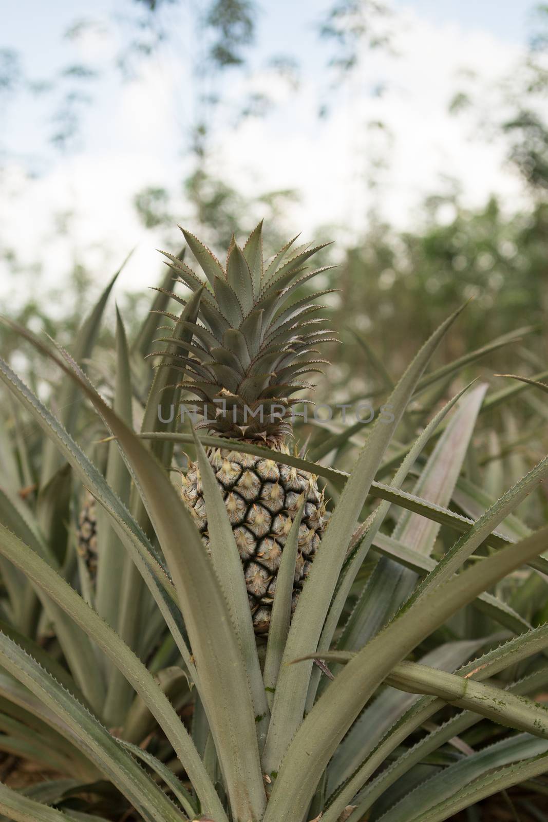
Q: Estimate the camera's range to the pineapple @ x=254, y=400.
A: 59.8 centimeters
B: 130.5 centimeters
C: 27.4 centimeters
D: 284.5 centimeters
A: A
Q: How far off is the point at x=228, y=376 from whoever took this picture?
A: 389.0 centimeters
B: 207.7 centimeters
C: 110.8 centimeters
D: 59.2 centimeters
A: D
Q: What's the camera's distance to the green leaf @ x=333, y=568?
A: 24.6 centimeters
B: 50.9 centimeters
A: B
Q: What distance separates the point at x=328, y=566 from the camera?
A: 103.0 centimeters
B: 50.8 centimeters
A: B
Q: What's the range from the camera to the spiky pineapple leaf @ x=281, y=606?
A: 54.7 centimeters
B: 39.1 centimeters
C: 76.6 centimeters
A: A
